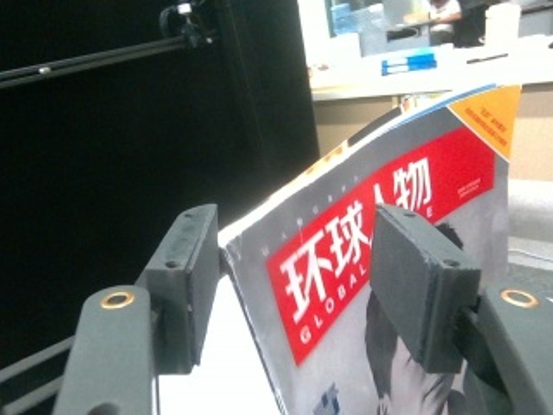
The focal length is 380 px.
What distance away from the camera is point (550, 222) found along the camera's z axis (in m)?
1.64

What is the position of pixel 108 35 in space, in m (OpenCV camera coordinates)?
(-0.531, -0.543, 1.160)

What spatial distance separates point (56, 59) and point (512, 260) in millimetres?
1729

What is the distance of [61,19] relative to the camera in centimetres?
106.7

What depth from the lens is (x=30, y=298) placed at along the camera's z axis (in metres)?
1.10

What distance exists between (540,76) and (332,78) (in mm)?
829

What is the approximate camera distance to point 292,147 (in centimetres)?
149.2

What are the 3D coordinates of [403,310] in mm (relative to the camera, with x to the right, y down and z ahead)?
(29, 24, 88)

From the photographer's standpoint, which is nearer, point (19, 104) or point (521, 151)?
point (19, 104)

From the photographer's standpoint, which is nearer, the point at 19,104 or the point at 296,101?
the point at 19,104

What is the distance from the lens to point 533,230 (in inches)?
63.34

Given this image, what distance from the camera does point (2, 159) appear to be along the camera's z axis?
3.311ft

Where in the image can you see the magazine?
[339,327]

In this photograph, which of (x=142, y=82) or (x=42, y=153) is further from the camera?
(x=142, y=82)

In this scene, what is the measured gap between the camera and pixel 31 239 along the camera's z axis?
3.568ft

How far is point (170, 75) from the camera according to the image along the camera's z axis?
131.2 centimetres

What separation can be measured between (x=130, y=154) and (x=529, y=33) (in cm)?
170.3

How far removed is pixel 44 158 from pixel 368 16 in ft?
12.43
